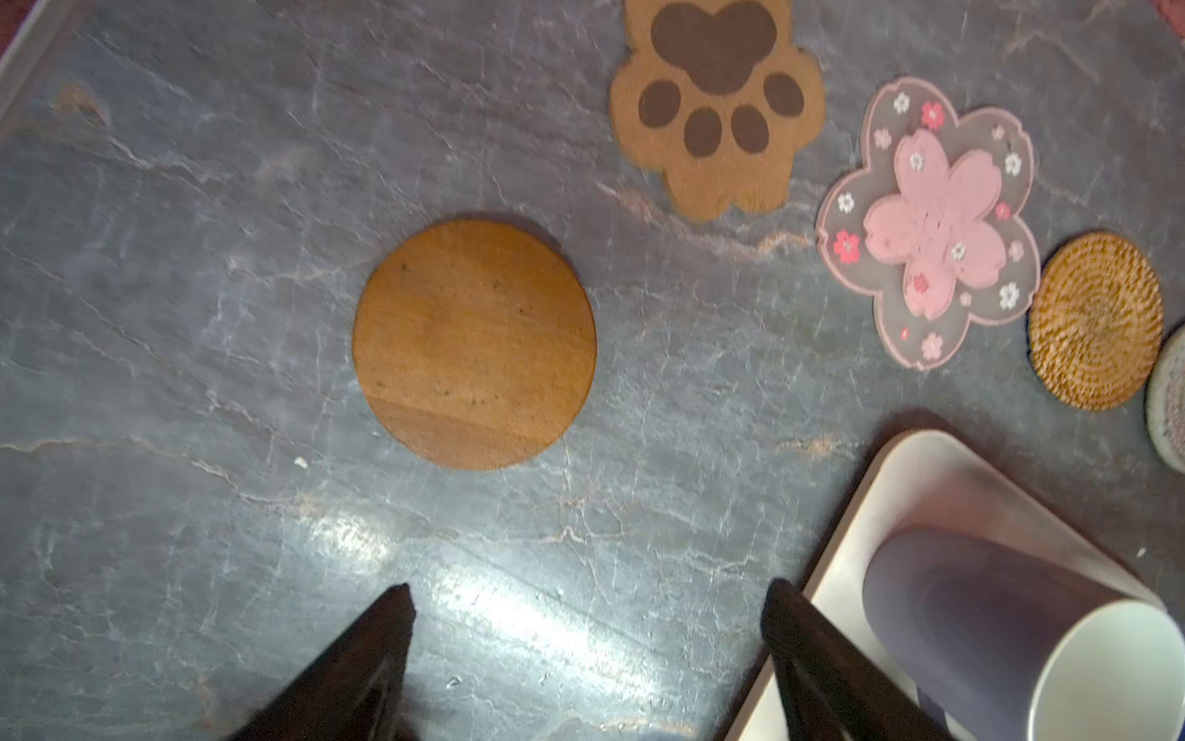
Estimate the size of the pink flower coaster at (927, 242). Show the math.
Actual span ≈ 15.3 cm
Edges: (883, 343), (995, 108)
Apparent span = sqrt((995 - 883)^2 + (343 - 108)^2) = 260 px
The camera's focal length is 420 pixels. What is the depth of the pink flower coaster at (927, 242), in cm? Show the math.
Depth = focal length * actual span / apparent span = 420 * 15.3 / 260 = 24.7 cm
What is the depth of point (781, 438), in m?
0.24
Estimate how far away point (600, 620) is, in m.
0.22
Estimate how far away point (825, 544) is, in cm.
24.6
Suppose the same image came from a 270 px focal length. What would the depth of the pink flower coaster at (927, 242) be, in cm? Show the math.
Depth = focal length * actual span / apparent span = 270 * 15.3 / 260 = 15.9 cm
